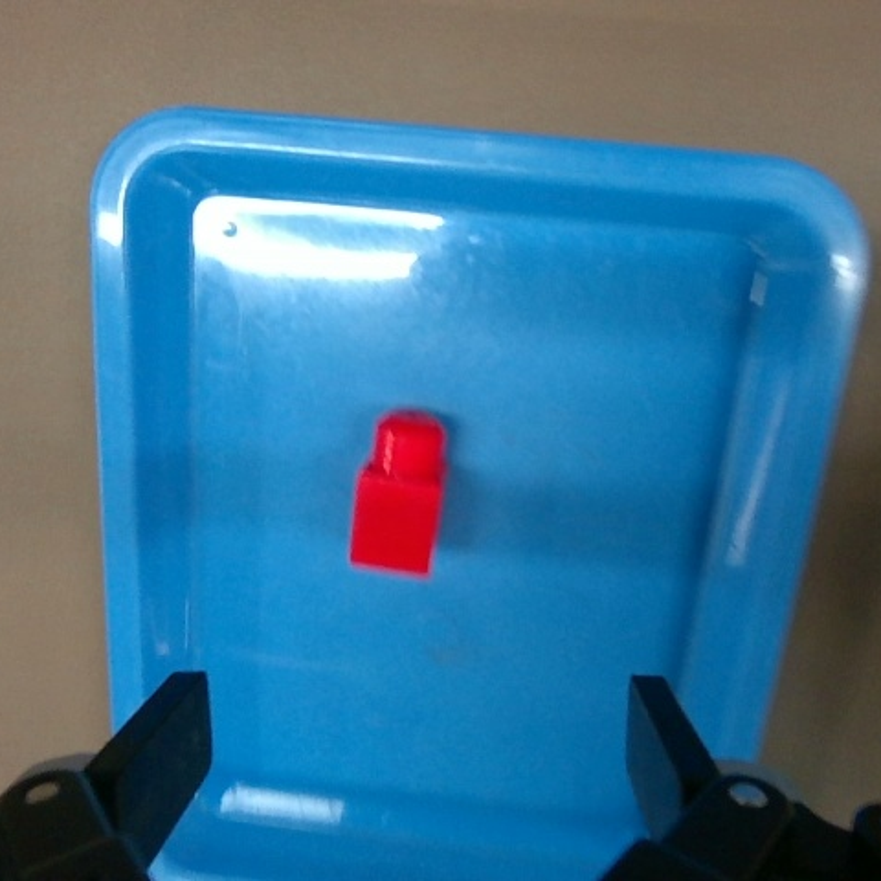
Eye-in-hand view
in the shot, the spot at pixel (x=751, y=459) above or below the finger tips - Above.
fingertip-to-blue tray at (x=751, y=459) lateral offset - Right: 119 mm.
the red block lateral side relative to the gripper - Left.
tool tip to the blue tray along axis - 109 mm.
